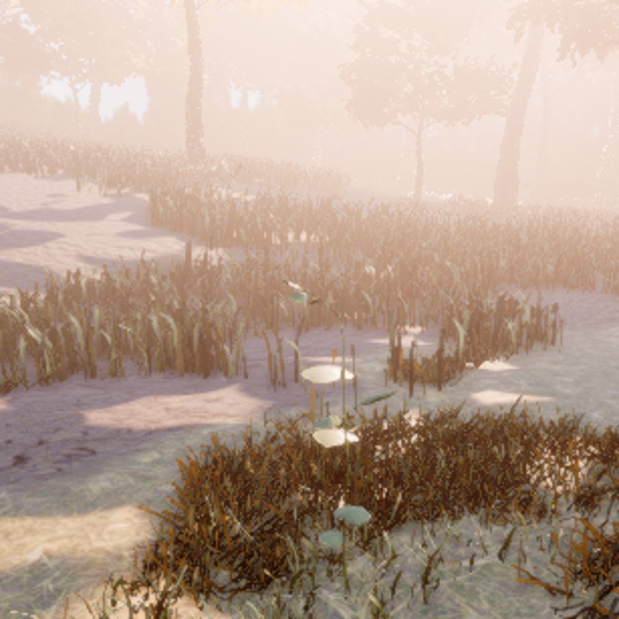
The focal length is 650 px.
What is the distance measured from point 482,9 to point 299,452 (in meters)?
37.7

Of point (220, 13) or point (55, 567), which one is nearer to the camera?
point (55, 567)

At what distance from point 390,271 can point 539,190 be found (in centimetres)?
4305

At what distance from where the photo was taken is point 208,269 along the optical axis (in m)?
19.4

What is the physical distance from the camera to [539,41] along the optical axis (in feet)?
132

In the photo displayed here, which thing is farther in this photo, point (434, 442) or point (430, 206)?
point (430, 206)

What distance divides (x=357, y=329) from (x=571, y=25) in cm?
2466

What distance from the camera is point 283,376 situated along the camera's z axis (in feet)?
35.3

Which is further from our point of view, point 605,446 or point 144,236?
point 144,236

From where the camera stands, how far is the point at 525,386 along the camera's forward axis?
10334 millimetres

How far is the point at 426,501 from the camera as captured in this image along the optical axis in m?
5.71

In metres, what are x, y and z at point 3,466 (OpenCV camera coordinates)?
(-3.43, 1.85, 7.68)

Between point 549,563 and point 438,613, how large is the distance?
3.77 feet

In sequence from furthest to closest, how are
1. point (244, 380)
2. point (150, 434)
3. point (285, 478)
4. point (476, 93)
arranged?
point (476, 93) > point (244, 380) > point (150, 434) > point (285, 478)

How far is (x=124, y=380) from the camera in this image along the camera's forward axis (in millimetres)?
11776

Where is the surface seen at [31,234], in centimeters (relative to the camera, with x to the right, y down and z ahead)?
(-858, -209, 2245)

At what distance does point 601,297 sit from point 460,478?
15.9m

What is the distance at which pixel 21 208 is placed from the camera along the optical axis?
2639 centimetres

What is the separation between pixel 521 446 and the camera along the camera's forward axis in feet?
22.7

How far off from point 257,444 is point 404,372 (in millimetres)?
4312

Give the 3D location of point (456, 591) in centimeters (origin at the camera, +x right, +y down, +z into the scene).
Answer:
(112, 215, 454)

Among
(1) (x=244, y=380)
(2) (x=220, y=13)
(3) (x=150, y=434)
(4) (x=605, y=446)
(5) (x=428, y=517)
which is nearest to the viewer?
(5) (x=428, y=517)

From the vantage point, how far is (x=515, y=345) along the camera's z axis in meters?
13.1
